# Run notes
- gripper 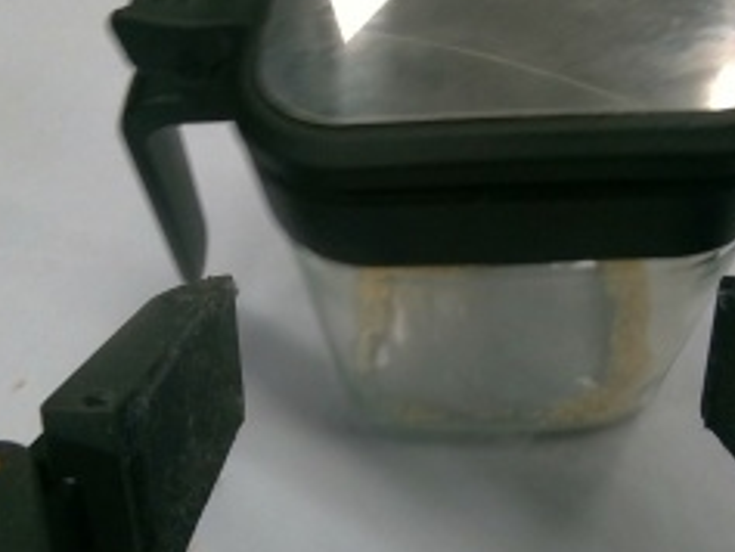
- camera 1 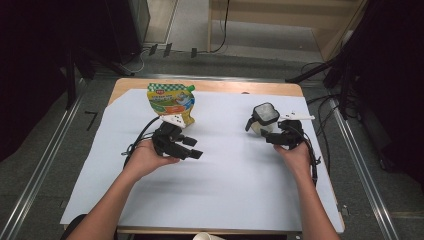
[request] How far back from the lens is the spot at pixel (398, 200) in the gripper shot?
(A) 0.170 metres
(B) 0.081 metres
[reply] (B) 0.081 metres
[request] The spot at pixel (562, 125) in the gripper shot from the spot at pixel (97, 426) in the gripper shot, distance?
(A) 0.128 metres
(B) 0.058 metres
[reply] (B) 0.058 metres
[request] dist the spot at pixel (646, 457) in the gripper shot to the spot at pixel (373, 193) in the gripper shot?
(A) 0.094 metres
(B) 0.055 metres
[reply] (A) 0.094 metres
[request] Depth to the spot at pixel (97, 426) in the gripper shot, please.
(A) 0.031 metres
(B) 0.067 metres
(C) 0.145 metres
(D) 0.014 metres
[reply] (B) 0.067 metres
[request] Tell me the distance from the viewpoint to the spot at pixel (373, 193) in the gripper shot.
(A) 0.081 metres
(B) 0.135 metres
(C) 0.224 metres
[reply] (A) 0.081 metres
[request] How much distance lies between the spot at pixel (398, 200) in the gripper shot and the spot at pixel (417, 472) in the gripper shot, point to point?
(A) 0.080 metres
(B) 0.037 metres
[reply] (A) 0.080 metres
